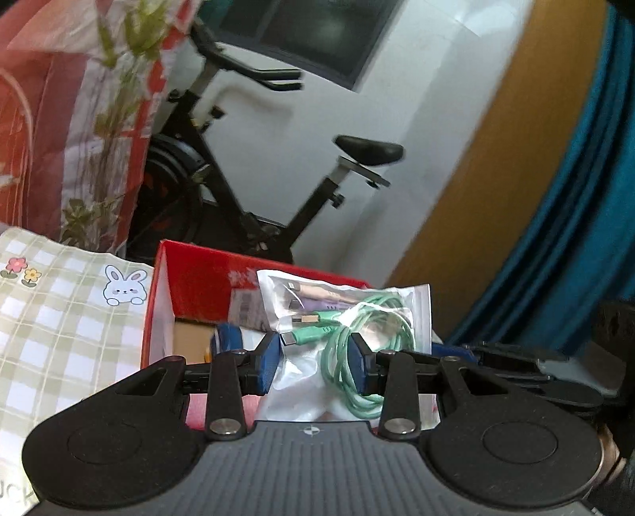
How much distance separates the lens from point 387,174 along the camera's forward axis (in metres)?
1.24

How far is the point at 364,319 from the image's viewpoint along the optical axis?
18.3cm

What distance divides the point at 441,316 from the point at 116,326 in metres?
0.89

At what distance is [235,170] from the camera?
1.22 metres

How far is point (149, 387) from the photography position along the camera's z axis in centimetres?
7.8

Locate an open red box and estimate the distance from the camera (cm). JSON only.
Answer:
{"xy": [191, 285], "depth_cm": 35.4}

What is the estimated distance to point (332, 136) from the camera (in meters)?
1.19

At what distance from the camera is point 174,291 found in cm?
35.0

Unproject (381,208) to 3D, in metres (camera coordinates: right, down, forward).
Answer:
(0.281, -0.248, 1.189)

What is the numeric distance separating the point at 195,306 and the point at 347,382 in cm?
27.8

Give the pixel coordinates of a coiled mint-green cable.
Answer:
[338,362]

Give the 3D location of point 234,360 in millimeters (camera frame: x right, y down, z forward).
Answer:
(-27, 32, 97)

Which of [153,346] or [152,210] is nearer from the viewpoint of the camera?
[153,346]

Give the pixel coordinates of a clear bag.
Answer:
(417, 313)

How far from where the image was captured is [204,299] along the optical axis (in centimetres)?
37.1

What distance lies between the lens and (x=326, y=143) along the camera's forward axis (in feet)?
3.93

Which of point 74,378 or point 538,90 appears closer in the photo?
point 74,378

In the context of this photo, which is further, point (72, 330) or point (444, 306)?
point (444, 306)

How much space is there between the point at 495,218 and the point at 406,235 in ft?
0.95

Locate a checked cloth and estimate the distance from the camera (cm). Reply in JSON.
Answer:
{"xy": [60, 318], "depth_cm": 27.7}

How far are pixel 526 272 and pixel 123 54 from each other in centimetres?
126.0
